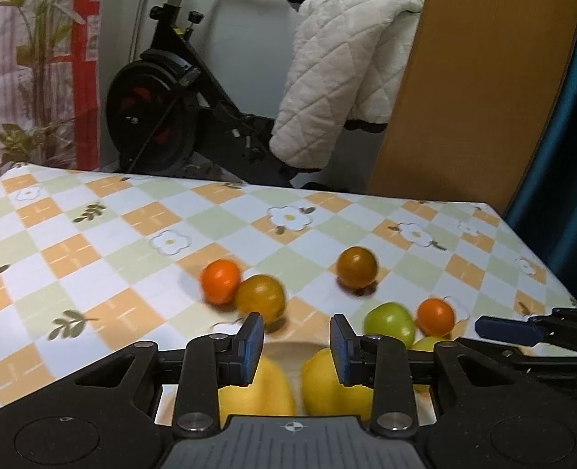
Q: Find the depth of the surface at 106,24.
A: 1067mm
Q: Find the depth of the surface at 506,386.
A: 62mm
Q: Find the depth of the surface at 255,336.
A: 125mm
